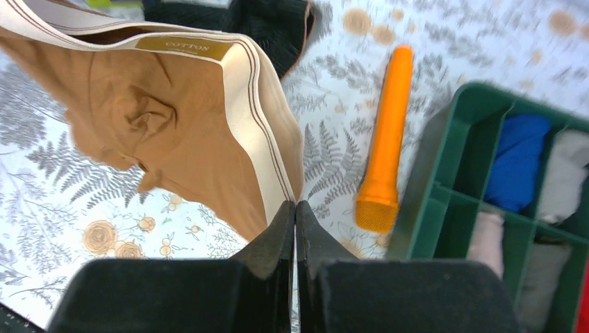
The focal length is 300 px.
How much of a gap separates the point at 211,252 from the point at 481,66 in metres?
0.426

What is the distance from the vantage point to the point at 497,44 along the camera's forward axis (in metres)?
0.408

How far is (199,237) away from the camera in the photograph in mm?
357

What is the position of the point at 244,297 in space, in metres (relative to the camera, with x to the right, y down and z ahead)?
(-0.006, 0.015, 0.036)

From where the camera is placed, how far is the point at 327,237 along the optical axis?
0.095 meters

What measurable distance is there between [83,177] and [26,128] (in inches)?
3.90

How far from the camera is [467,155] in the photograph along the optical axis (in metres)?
0.363

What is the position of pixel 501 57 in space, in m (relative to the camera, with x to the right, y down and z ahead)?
(0.279, -0.153, 0.405)

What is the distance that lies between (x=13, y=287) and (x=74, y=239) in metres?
0.081

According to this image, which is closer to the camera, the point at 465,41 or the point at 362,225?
the point at 362,225

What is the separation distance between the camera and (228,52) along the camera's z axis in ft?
0.633

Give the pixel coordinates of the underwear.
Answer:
[160,132]

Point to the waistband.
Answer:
(257,125)

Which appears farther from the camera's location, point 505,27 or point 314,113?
point 505,27

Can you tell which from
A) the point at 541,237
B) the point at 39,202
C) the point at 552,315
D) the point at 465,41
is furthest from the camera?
the point at 465,41

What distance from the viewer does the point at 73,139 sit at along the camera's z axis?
1.183 ft

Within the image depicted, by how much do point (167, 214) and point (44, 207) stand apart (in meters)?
0.148

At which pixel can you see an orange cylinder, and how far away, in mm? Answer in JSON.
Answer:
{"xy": [385, 139], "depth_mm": 348}

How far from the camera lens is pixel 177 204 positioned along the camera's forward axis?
362mm

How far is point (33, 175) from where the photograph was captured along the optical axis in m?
0.362
